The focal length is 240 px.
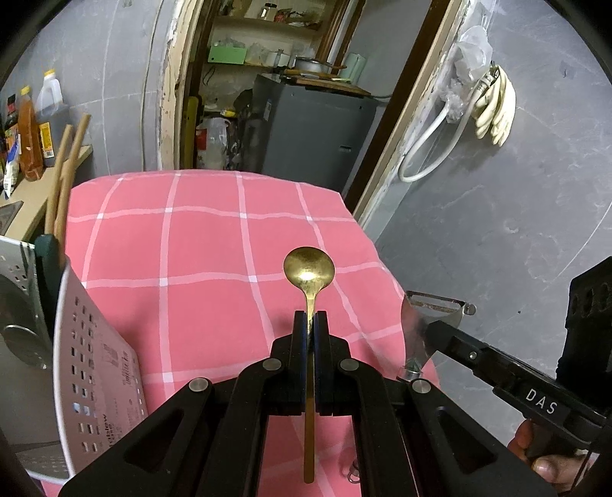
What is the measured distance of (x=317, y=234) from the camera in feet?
1.113

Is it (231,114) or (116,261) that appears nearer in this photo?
(116,261)

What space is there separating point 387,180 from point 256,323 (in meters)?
0.720

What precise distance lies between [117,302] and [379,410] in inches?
9.66

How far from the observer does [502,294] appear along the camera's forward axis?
1.571ft

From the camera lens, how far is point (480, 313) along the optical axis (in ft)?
1.782

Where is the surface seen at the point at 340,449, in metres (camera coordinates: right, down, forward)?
(0.031, 0.175, 0.159)

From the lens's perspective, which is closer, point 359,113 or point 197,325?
point 197,325

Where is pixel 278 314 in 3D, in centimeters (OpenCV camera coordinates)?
(-3.0, 5.9, 24.1)

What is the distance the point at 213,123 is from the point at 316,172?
760 mm

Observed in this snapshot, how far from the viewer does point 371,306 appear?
0.929 ft

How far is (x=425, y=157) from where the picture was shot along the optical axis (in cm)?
68.9

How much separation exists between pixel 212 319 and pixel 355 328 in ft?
0.502

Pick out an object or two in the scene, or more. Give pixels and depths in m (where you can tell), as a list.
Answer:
- pink cloth (199,245): 0.253 m
- grey cabinet (314,134): 0.920 m
- gold spoon (309,268): 0.126 m
- white holder (96,367)

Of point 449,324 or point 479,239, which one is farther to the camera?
point 479,239

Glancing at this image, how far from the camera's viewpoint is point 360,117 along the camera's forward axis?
922 millimetres

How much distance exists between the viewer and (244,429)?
0.048 meters

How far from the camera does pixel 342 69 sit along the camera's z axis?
1002 millimetres
